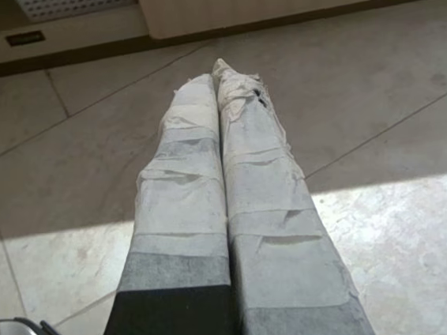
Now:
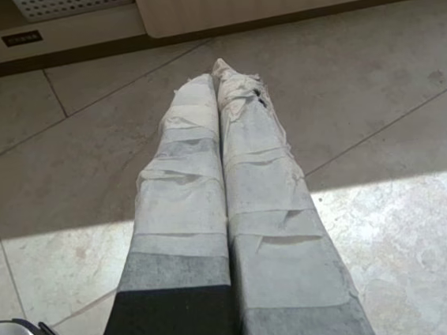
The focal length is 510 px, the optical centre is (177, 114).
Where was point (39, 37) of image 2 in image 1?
[42, 37]
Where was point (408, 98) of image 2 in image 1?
[411, 100]
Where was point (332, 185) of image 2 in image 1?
[334, 186]
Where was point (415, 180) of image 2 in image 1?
[417, 182]
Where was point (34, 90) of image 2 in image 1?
[36, 90]
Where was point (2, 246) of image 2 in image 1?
[4, 245]
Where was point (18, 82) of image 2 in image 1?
[21, 82]
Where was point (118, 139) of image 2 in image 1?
[121, 139]
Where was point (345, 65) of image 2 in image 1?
[348, 67]
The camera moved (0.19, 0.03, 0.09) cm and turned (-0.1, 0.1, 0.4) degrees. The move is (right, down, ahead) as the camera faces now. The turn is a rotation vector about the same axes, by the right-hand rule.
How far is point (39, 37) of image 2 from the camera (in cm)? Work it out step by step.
Same point in image 1: (42, 37)
Lens distortion: small
Without the rotation = (42, 37) rotated by (0.1, -0.1, -0.4) degrees = (40, 37)
Shift in x = 40 - 39 = 1 px, too small to triangulate
Estimated depth: about 93.4 cm
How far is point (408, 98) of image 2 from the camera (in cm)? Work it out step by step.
Same point in image 1: (411, 100)
Lens distortion: small
Without the rotation = (411, 100) rotated by (0.1, -0.1, -0.4) degrees = (410, 97)
Shift in x = 410 - 408 = 2 px, too small to triangulate
Estimated depth: about 81.2 cm
